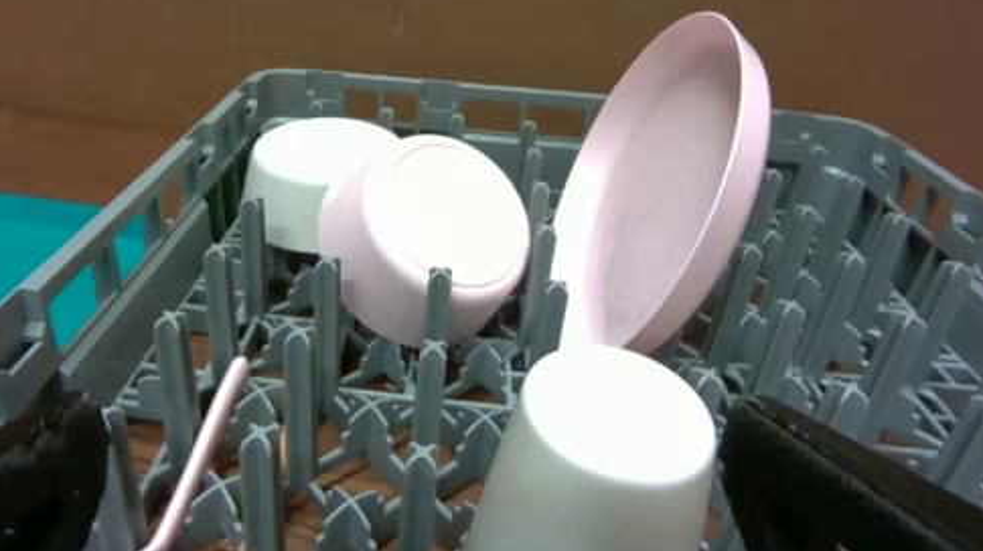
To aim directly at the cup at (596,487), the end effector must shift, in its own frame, down.
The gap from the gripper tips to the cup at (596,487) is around 10.5 cm.
